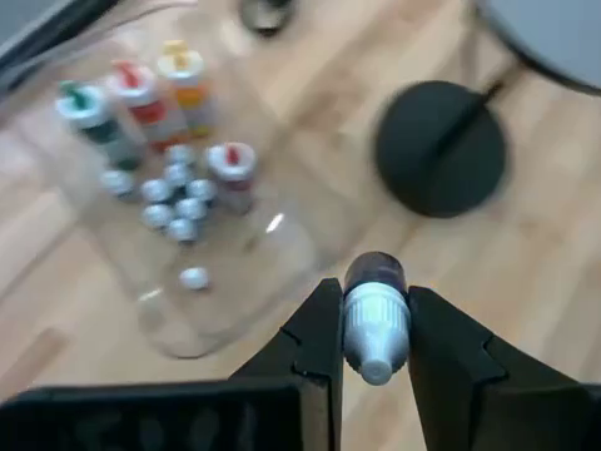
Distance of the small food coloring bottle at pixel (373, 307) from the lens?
8.9 cm
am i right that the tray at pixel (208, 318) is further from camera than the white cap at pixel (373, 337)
Yes
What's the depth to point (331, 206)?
42.0 cm
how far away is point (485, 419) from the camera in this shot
6.1 cm
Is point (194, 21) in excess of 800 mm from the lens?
No
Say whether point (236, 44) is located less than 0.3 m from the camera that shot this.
No
